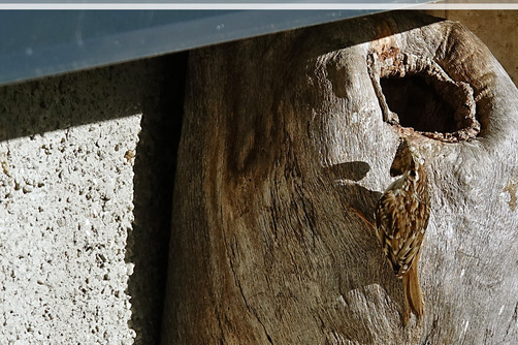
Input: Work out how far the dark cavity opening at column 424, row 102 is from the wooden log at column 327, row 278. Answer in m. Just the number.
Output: 0.168
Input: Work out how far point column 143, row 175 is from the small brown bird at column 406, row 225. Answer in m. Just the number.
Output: 0.213
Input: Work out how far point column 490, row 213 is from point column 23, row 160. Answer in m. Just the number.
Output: 0.304
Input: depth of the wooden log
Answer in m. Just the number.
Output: 1.018
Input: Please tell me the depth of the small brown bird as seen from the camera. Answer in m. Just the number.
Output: 0.982
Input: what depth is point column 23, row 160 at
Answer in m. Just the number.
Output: 0.981
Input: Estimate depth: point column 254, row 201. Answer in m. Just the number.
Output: 1.026
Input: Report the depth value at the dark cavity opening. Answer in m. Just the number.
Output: 1.108
